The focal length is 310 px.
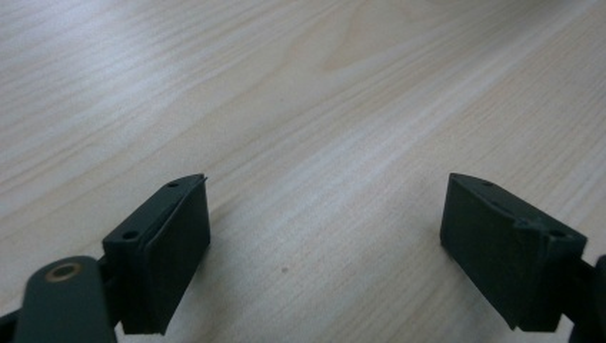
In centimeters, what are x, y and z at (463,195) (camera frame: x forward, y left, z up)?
(7.9, -4.2, -0.6)

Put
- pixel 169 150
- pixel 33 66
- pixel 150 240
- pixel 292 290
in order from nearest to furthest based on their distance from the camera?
pixel 150 240 → pixel 292 290 → pixel 169 150 → pixel 33 66

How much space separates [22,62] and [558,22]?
26.4cm

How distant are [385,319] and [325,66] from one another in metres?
0.10

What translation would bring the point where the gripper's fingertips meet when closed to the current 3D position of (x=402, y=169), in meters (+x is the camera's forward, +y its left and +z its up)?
(0.003, -0.027, 0.007)

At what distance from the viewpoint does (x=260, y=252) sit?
0.10 meters

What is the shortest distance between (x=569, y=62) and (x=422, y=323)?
0.14m

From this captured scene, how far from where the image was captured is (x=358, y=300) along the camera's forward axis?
93mm

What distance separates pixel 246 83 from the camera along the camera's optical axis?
5.34 inches

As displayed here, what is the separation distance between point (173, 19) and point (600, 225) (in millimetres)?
201

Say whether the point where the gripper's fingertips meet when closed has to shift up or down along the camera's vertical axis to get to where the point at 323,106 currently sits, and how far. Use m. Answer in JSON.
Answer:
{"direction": "up", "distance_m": 0.034}

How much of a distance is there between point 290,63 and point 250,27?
0.03 m

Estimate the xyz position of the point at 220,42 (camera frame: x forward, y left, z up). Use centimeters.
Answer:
(14.9, 3.9, 6.2)

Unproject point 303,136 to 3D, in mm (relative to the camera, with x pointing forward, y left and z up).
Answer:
(122, -1, 14)

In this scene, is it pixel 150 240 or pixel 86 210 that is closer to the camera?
pixel 150 240

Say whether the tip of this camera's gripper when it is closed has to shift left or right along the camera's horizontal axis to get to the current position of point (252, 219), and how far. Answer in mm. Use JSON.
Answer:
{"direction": "left", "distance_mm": 27}

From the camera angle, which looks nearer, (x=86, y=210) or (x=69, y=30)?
(x=86, y=210)

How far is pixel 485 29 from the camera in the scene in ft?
0.51

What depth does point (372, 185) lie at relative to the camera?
0.368 feet

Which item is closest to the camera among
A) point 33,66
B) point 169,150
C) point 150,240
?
point 150,240

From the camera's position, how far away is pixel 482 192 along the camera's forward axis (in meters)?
0.08

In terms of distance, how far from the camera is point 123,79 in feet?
0.45

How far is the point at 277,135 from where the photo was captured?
122 mm

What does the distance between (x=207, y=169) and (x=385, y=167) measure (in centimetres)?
6.6

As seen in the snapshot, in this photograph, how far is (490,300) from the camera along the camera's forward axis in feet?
0.24

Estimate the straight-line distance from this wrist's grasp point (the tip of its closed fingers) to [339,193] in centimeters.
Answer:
0.4

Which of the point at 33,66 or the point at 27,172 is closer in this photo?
the point at 27,172
